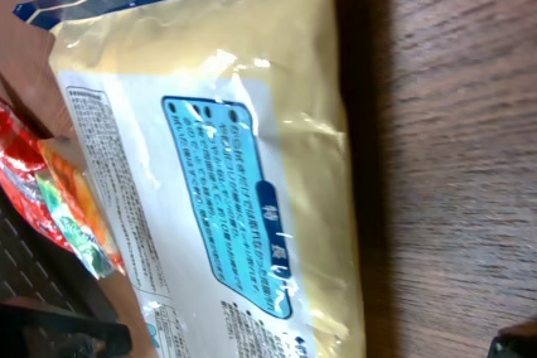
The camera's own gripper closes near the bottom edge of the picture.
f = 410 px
Query: What's the approach-axis offset to the light blue printed label from the fingertips? Reply in plain English.
Result: Projected onto the approach axis, the distance from the fingertips to the light blue printed label comes to 0.020 meters.
Query: What's the approach-axis offset to the red snack bag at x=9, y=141 from the fingertips? Reply in plain English.
Result: Projected onto the approach axis, the distance from the fingertips to the red snack bag comes to 0.219 meters.
Query: Is the red snack bag located on the left relative to the gripper in this image? (yes/no)
Result: yes
Query: Move the jaws to point at the light blue printed label: how far each way? Reply in plain English.
Result: To point right at the light blue printed label, I need to shift 0.014 meters to the left and 0.031 meters up.
